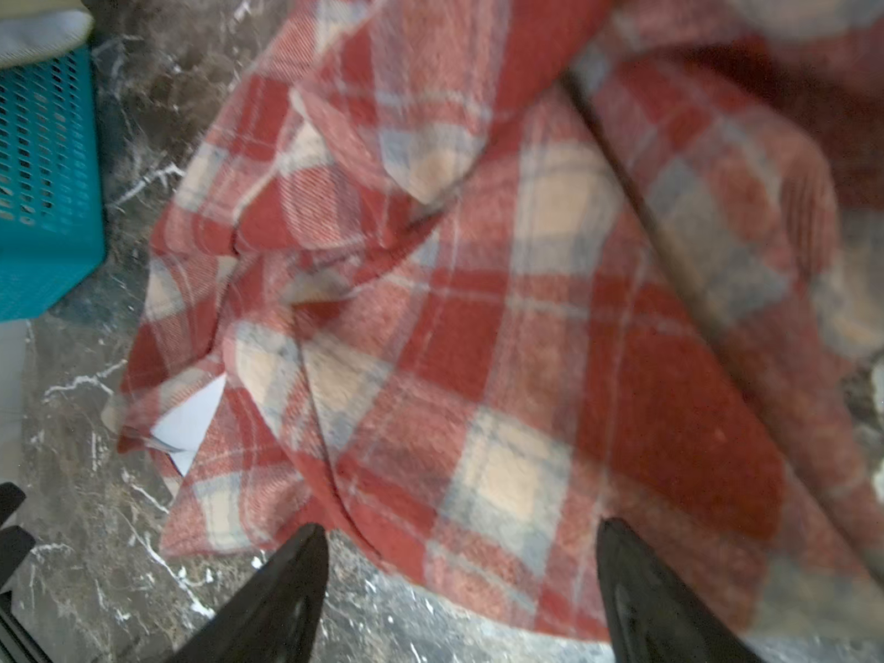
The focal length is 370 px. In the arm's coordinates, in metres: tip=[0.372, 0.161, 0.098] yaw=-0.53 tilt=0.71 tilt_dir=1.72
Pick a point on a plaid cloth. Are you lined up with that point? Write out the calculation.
Plaid cloth: at (538, 250)
Where the gripper would land if lowered straight down: (506, 495)
Offset right in the picture ≈ 0.010 m
Offset up in the picture ≈ 0.079 m
Picture right, in the arm's axes = (cos(yaw), sin(yaw)) = (cos(-0.53), sin(-0.53)) = (0.863, -0.506)
Picture up, in the arm's axes = (-sin(yaw), cos(yaw)) = (0.506, 0.863)
Move = offset right × picture right + offset up × picture up = 0.010 × (0.863, -0.506) + 0.079 × (0.506, 0.863) = (0.049, 0.063) m
Target = tip + move = (0.372, 0.161) + (0.049, 0.063) = (0.421, 0.224) m
Distance to move = √(0.049² + 0.063²) = 0.080 m
Lined up (within 0.02 m)? 0.080 ≥ 0.02, so no
